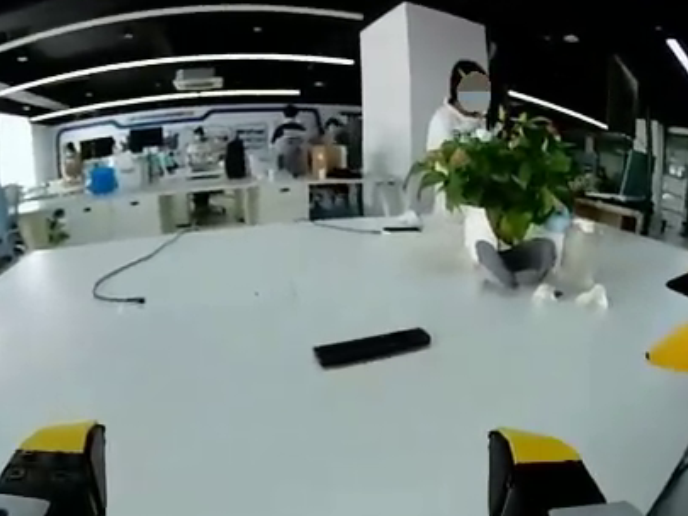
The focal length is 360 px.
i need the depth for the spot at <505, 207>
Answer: 66.7 cm
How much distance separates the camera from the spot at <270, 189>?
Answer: 277.5 cm
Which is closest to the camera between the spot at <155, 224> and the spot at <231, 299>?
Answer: the spot at <231, 299>
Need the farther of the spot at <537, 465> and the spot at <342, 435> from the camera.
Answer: the spot at <342, 435>
